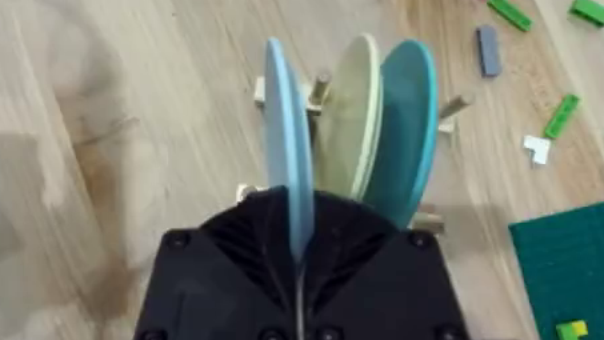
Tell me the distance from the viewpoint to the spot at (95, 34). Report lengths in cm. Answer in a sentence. The distance from the camera to the spot at (95, 34) is 31.9 cm.
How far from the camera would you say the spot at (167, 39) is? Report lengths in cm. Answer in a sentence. The camera sees the spot at (167, 39) at a depth of 32.0 cm.
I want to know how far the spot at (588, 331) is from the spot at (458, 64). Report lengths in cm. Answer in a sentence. The vector from the spot at (588, 331) to the spot at (458, 64) has a length of 18.6 cm.
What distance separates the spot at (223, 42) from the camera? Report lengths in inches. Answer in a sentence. Looking through the camera, the spot at (223, 42) is about 12.6 in away.
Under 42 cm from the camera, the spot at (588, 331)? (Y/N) Y
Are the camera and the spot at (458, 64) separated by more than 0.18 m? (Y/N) Y
